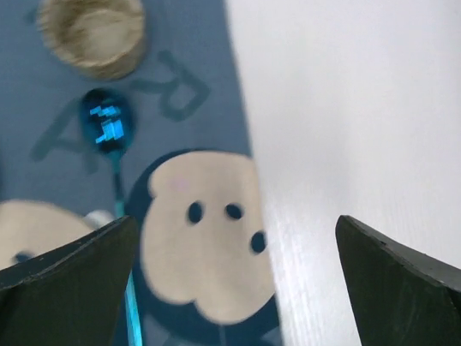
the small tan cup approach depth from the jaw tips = 192 mm
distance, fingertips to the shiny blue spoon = 153 mm
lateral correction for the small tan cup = left
